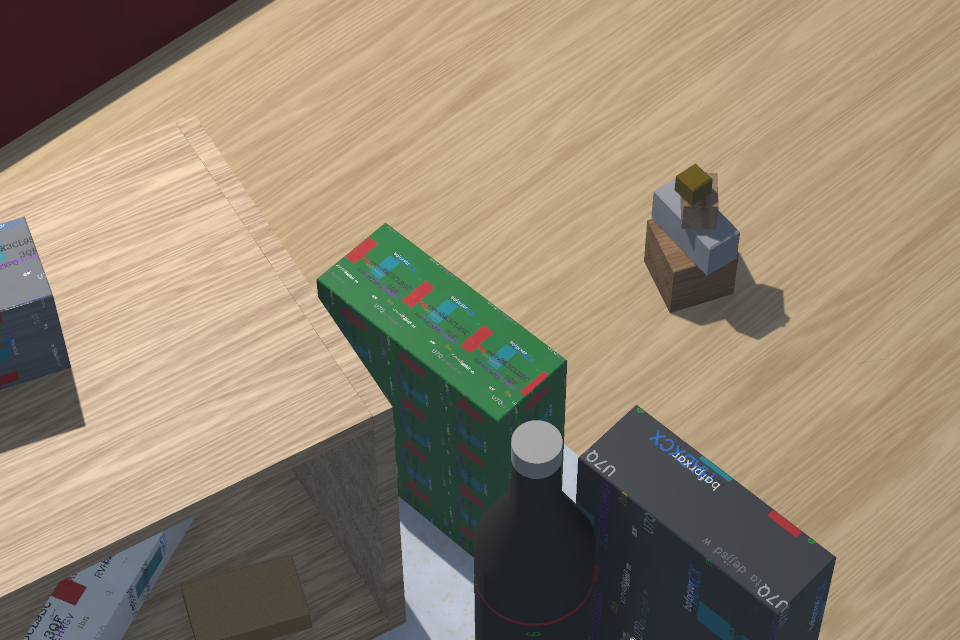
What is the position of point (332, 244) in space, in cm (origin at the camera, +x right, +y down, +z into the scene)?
(-11.4, -5.8, 188.7)

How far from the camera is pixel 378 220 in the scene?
6.236ft

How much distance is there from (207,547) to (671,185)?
433mm

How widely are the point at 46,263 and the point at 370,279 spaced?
216 mm

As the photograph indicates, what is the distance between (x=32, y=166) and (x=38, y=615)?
0.440m

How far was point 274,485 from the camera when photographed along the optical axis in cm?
174.4

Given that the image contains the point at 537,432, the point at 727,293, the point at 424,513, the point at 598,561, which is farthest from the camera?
the point at 727,293

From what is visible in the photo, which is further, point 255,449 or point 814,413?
point 814,413

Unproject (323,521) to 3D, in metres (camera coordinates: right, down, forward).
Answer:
(-0.111, 0.143, 1.727)

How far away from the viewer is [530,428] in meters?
1.429

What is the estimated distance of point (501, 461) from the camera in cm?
159.3

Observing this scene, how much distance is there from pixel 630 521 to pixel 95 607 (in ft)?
1.246

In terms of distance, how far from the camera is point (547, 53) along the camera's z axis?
2.001 metres

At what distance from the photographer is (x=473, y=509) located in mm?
1669

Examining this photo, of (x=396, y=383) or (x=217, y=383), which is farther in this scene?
(x=396, y=383)

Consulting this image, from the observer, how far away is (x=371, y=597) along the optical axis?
66.58 inches

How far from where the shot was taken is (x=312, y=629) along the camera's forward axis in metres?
1.677

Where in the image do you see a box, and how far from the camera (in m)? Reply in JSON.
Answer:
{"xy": [443, 376], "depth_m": 1.571}
